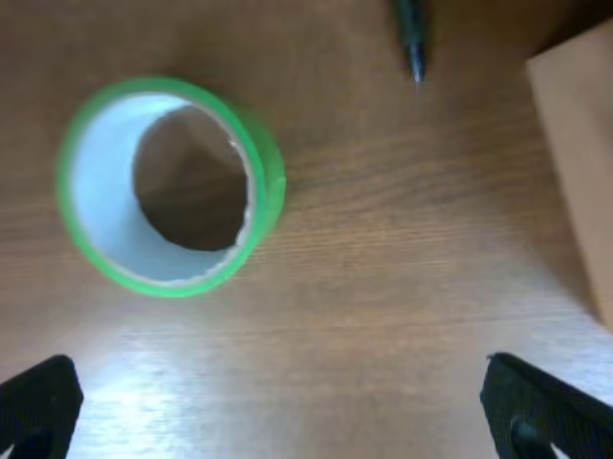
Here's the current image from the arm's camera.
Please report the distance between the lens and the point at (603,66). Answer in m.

0.157 m

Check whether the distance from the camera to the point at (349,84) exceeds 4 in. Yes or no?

Yes

